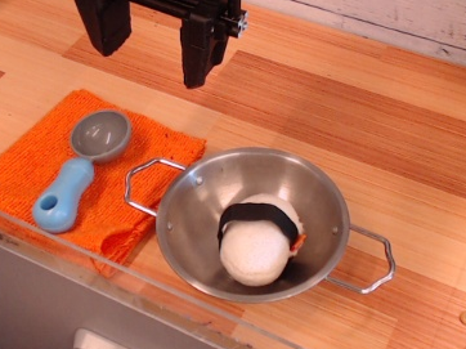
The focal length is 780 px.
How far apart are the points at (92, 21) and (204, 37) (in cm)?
6.9
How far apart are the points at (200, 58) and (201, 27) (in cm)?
2.0
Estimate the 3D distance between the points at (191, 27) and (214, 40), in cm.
1.4
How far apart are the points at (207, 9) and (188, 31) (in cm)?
1.5
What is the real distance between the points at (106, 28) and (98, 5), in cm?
1.8
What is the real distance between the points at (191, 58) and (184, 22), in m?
0.022
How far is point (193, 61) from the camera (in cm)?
38.8
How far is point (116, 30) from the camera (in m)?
0.424
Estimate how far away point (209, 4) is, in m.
0.368
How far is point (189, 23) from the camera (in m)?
0.370
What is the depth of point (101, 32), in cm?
41.0
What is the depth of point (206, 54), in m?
0.381
